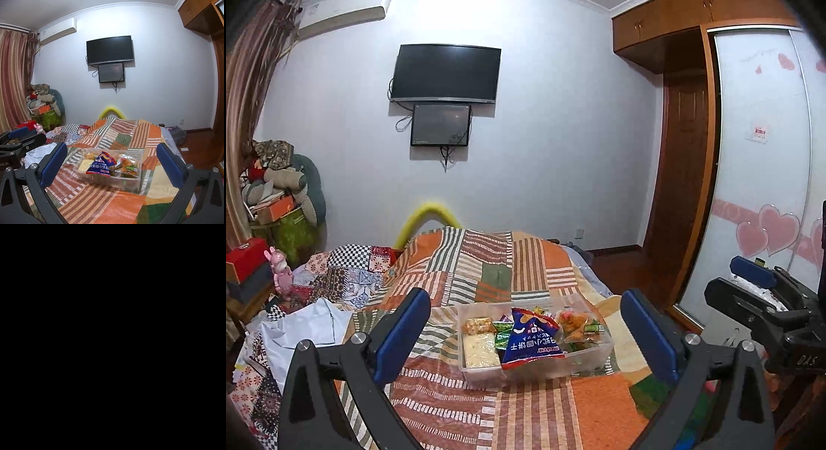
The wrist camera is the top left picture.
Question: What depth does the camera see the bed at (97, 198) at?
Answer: Its depth is about 10.8 inches.

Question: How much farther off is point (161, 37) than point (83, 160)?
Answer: It's 35.0 inches deeper.

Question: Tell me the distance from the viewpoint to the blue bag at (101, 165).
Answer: Depth: 12.6 inches.

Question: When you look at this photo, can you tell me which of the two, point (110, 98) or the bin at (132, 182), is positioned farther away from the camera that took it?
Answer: It would be point (110, 98).

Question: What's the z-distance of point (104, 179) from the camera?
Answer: It's 12.5 inches away.

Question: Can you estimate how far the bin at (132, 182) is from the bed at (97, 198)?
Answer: Somewhere around 5.4 inches.

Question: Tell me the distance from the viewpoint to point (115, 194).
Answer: Its depth is about 11.5 inches.

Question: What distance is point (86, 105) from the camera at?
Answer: It's about 71.5 inches away.

